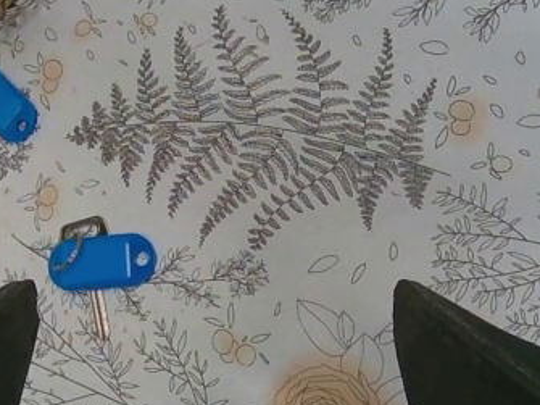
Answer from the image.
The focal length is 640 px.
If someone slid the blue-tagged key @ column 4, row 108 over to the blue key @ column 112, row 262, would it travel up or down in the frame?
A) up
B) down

B

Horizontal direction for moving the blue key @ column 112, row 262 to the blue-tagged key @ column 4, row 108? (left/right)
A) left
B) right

A

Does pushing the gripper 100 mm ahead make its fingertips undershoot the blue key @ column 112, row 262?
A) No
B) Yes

A

